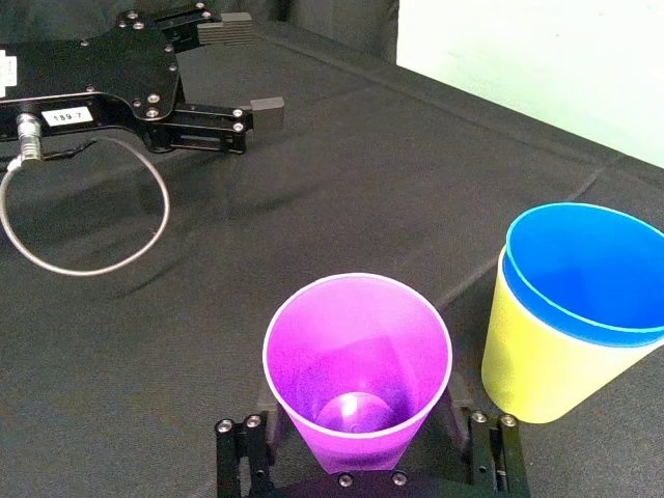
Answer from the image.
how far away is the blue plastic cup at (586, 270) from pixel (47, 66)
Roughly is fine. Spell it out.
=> eleven inches
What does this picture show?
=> A purple cup sits between the jaws of a gripper on a black cloth surface, with a blue cup nested in a yellow one to the right and another black robot gripper at the upper left.
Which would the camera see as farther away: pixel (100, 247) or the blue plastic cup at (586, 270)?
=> pixel (100, 247)
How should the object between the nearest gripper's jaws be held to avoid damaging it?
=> Squeeze its sides gently and evenly so the thin walls don't buckle.
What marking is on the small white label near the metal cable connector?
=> The number 189-7
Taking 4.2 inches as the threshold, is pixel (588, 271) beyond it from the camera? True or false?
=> true
